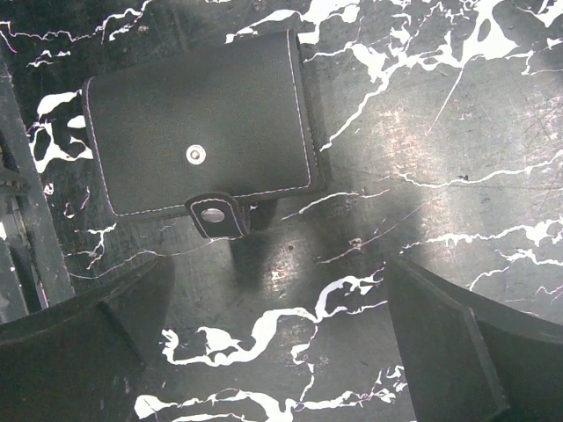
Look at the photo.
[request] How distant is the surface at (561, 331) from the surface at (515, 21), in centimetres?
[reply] 15.1 cm
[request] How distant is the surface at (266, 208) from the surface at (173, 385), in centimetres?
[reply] 11.5 cm
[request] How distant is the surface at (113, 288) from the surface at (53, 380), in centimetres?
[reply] 3.3 cm
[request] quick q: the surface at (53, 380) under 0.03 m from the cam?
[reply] no
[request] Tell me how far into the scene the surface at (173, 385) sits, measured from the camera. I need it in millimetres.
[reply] 213 mm
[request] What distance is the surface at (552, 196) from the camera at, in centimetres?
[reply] 16.9 cm
